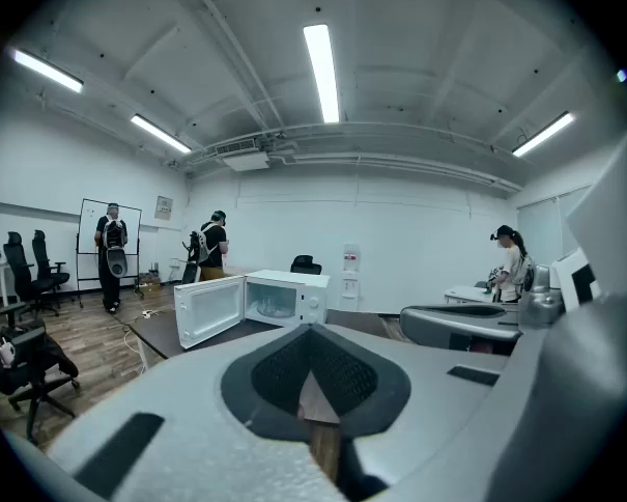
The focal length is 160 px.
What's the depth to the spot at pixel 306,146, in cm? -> 269 cm.
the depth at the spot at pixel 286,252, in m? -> 3.04 m.
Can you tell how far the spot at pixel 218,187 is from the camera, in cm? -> 340 cm.
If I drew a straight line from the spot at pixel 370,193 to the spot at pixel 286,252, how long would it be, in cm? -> 199 cm.
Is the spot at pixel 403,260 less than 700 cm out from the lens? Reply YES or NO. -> YES.
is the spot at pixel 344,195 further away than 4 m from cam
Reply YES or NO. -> NO.
